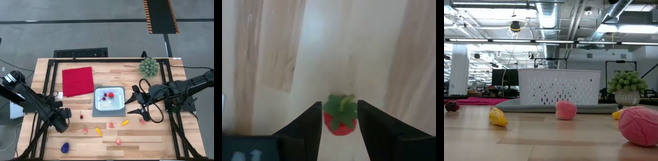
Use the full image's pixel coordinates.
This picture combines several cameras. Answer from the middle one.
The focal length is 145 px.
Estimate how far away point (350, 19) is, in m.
0.134
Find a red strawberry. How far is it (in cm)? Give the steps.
Pixel: (340, 117)
Endpoints: (340, 94), (340, 135)
Span in the image = 135 - 94 = 41 px
True span ≈ 4.1 cm
Distance from the camera = focal length * true span / span in the image = 145 * 4.1 / 41 = 14.5 cm
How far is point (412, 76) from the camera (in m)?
0.136
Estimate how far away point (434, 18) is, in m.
0.122
